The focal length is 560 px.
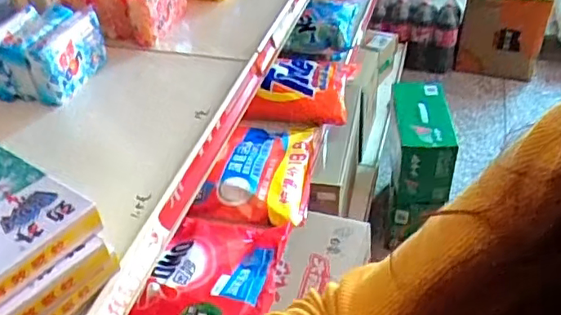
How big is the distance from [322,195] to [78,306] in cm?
106.4

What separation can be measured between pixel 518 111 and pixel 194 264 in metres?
2.077

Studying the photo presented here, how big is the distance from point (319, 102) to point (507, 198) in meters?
0.987

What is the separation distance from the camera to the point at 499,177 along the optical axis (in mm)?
256

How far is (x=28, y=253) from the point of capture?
353 millimetres

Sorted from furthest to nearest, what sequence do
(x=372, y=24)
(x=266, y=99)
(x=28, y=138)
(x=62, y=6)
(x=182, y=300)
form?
1. (x=372, y=24)
2. (x=266, y=99)
3. (x=182, y=300)
4. (x=62, y=6)
5. (x=28, y=138)

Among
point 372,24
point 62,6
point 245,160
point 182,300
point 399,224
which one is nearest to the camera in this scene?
point 62,6

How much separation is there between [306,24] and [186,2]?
61.4 centimetres

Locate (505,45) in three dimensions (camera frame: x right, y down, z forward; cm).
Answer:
(101.0, -50.3, 254.0)

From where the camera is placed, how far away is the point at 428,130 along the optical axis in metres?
1.633

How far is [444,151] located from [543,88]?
1.345 meters

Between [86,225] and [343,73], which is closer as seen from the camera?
[86,225]

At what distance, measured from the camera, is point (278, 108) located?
48.09 inches

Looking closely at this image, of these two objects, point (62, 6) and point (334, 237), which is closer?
point (62, 6)

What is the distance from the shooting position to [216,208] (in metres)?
1.051

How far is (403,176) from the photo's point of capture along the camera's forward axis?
1.629 metres

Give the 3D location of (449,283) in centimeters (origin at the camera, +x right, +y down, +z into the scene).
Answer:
(8.6, 6.4, 28.4)

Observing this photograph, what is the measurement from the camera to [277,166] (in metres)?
1.090

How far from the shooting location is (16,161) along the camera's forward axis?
42.2 cm

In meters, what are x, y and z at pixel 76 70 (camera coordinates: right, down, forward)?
(-0.244, -0.104, 0.675)

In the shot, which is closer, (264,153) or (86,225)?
(86,225)

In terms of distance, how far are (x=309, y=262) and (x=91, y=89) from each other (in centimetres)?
67.8

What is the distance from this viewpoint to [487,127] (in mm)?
2374
